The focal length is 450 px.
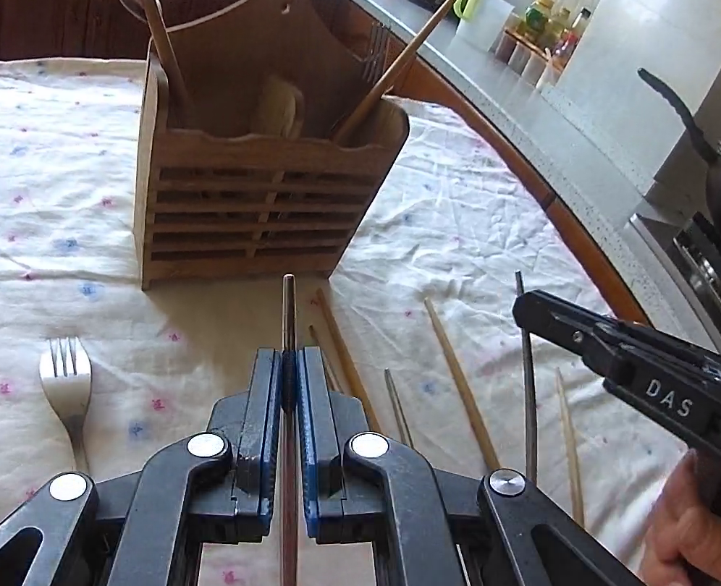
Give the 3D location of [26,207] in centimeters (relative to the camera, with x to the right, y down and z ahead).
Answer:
(-23.5, -5.6, 24.9)

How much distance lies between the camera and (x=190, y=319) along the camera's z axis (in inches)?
10.24

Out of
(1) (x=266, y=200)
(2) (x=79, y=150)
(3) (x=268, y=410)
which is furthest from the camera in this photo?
(2) (x=79, y=150)

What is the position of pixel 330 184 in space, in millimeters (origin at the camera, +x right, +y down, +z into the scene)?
(-17, -64, 258)

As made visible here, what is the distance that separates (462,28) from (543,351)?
1003 millimetres

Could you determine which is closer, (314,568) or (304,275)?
(314,568)

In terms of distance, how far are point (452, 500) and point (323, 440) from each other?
0.087 ft

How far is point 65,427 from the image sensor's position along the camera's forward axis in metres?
0.179

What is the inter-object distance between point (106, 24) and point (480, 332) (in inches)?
47.11

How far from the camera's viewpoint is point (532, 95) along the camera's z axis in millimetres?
886

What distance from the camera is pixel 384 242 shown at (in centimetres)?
39.3

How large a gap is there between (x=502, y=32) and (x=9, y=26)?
4.470 feet

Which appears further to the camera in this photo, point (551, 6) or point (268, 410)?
point (551, 6)

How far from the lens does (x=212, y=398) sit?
0.771 feet

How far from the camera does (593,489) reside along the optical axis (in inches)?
11.96

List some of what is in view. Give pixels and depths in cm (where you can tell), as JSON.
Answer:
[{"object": "wooden holder", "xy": [261, 184], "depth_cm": 23.4}, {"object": "thin metal chopstick", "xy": [289, 320]}, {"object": "whole fork", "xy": [65, 387], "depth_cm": 18.5}]

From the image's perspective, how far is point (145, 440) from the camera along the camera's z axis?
20.1cm

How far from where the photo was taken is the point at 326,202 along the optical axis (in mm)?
270
